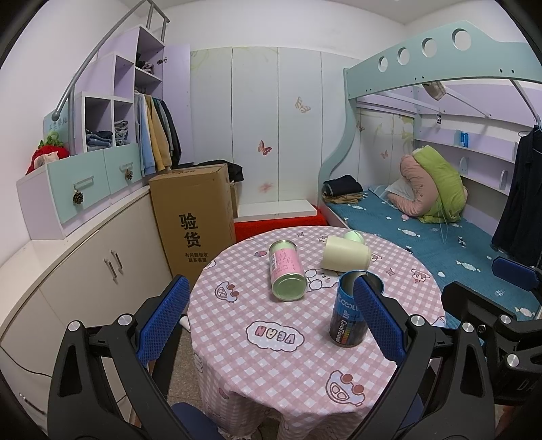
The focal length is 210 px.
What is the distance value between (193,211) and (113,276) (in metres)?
0.58

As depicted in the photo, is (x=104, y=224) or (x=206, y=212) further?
(x=206, y=212)

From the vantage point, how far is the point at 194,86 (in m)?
1.42

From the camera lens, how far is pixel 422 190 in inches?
48.96

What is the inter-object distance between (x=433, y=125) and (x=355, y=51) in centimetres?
106.6

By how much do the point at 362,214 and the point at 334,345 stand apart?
1.31 metres

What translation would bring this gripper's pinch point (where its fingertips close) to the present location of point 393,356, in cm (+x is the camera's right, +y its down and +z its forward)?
(4.8, 1.9, -7.4)

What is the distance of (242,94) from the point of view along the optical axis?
1508 mm

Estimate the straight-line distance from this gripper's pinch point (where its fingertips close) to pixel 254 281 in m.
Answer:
0.33

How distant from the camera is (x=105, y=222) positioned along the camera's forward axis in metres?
0.65

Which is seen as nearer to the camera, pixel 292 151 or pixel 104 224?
pixel 104 224

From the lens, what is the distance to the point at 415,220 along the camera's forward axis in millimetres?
1307

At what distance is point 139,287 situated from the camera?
851mm

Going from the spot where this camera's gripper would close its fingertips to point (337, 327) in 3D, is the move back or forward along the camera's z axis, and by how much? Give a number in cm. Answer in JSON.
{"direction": "forward", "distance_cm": 13.2}

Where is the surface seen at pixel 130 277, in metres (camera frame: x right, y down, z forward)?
(-0.666, 0.282, 0.791)

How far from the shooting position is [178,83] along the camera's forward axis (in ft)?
4.35

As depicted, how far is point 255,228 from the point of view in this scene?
5.034 ft

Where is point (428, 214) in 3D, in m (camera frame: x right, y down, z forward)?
(1.184, -0.023, 1.249)

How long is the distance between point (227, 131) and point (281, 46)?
3.073 feet

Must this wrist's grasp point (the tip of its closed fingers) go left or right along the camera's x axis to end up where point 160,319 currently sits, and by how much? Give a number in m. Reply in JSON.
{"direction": "left", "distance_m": 0.048}

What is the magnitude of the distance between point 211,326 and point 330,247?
11.12 inches

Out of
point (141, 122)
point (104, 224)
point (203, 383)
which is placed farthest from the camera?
point (141, 122)

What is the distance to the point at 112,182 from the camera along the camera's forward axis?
32.02 inches

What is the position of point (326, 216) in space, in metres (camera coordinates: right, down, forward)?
(0.466, -0.012, 1.737)

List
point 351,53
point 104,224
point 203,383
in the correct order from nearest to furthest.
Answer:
point 203,383, point 104,224, point 351,53

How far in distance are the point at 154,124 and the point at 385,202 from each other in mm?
1924
